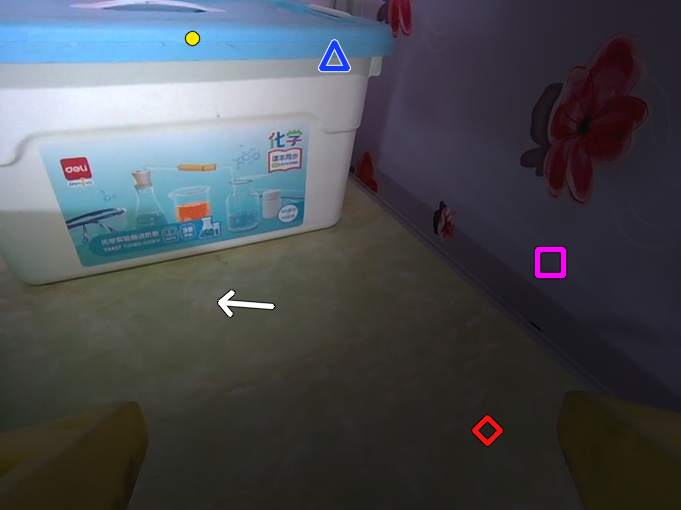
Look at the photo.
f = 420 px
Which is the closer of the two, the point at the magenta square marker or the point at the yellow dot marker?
the point at the yellow dot marker

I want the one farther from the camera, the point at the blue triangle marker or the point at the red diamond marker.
the point at the blue triangle marker

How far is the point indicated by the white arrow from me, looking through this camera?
318 mm

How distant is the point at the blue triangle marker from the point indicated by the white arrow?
199 mm

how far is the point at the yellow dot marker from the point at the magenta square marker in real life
328 mm

